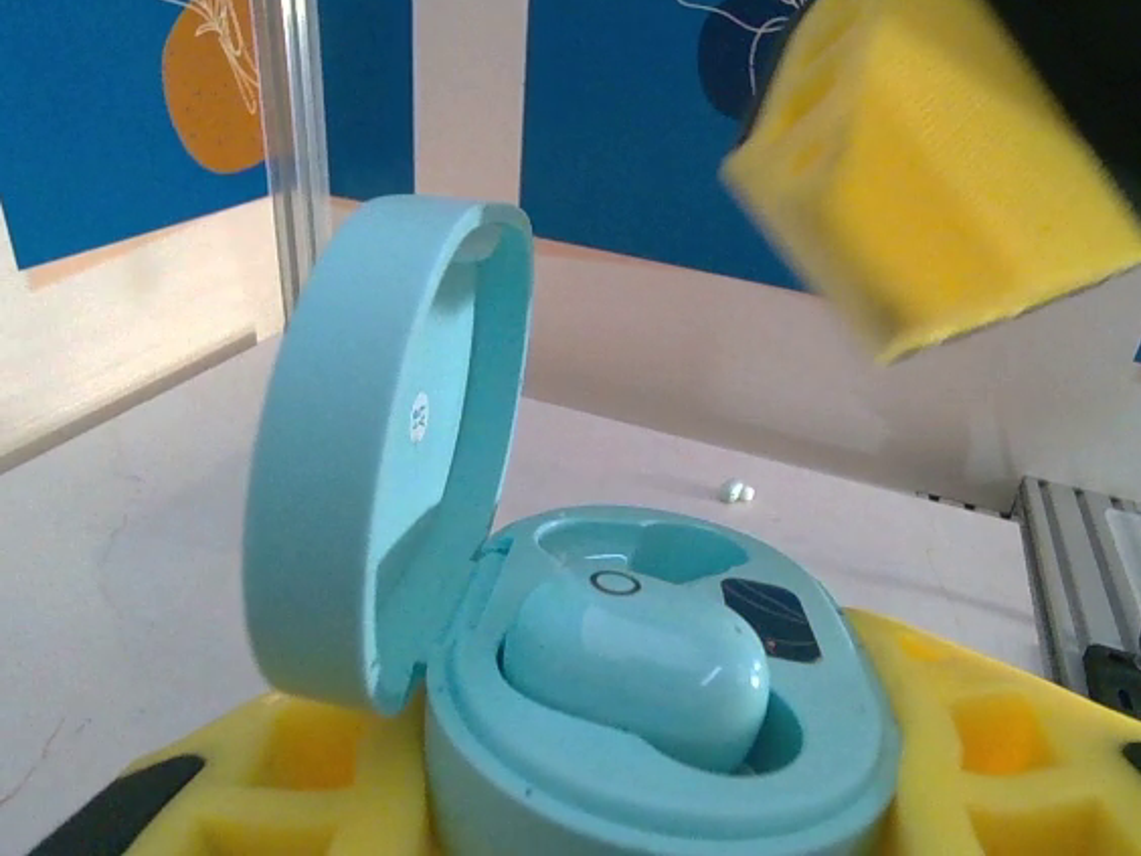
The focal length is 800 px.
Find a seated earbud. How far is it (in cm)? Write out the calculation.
Location: (638, 664)
Endpoints: (520, 607), (764, 708)
Size in pixels = sqrt((764 - 520)**2 + (708 - 607)**2) = 264 px
True size ~ 2.5 cm
Depth = focal length * true size / size in pixels = 800 * 2.5 / 264 = 7.6 cm
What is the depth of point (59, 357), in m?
0.60
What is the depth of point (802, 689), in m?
0.07
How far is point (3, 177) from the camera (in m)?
0.53
